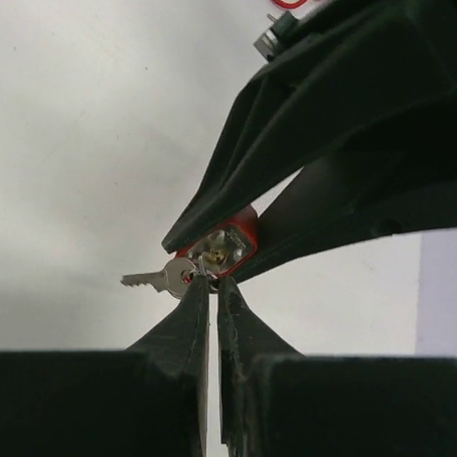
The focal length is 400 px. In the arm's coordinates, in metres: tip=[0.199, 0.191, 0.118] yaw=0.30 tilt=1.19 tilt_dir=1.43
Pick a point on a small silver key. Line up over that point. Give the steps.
Small silver key: at (154, 280)
Going straight down, the gripper lands at: (73, 286)
Offset right in the image ≈ -0.011 m, after correcting for the viewing angle (in raw pixels, the point is right of the landing spot)
Offset up in the image ≈ 0.003 m
Image right, in the arm's axes = (cos(yaw), sin(yaw)) = (cos(0.30), sin(0.30)) = (0.955, 0.296)
Image up, in the arm's axes = (-sin(yaw), cos(yaw)) = (-0.296, 0.955)
Move = offset right · image right + offset up · image up = -0.011 · (0.955, 0.296) + 0.003 · (-0.296, 0.955) = (-0.011, 0.000) m
Goal = tip + move = (0.199, 0.191) + (-0.011, 0.000) = (0.188, 0.191) m
Length of the move = √((-0.011)² + 0.000²) = 0.011 m
Lined up already (within 0.02 m)? 0.011 < 0.02, so yes
